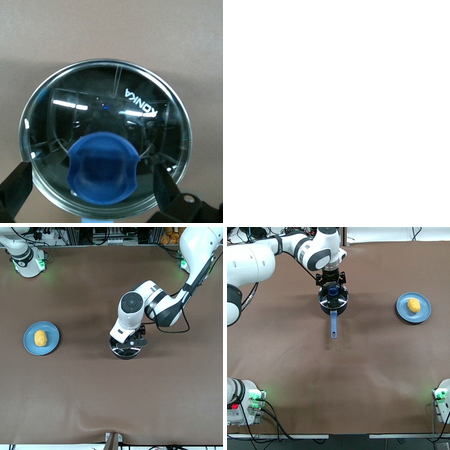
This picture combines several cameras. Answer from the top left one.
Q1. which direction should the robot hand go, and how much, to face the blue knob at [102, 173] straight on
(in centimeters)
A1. 0.7 centimetres to the right / 0.4 centimetres up.

